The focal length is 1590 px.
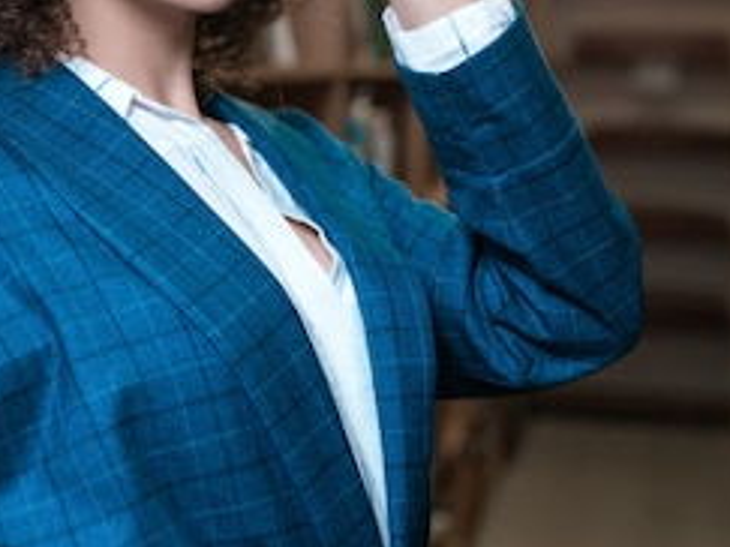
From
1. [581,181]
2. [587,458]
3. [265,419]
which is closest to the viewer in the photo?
[265,419]

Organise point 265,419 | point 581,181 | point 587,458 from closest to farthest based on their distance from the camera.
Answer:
point 265,419 → point 581,181 → point 587,458

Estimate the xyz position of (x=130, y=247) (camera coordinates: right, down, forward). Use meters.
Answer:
(-0.14, -0.01, 0.93)

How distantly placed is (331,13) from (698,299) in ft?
12.5

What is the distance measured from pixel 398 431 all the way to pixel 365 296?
0.09 m

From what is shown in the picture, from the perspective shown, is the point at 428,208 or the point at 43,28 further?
the point at 428,208

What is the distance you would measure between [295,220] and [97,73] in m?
0.17

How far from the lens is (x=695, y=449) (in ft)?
18.6

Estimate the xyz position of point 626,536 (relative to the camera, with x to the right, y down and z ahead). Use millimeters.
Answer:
(709, 719, 4574)

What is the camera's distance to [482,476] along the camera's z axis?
4.52m

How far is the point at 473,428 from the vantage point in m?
4.21

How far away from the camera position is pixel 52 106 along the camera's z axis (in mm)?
999

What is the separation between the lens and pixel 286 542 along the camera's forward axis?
0.96m

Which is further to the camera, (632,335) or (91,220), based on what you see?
(632,335)

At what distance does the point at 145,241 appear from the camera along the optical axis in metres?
0.94

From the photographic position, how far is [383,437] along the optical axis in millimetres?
1036

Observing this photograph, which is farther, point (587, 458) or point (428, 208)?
point (587, 458)

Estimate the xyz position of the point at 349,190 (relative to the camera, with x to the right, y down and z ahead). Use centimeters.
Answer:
(-1, -6, 120)

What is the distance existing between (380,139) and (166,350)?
2.02m

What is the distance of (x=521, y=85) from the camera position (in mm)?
1059

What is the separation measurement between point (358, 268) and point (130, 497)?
246mm

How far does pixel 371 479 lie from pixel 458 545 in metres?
3.03

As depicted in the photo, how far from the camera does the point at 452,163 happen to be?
1100mm
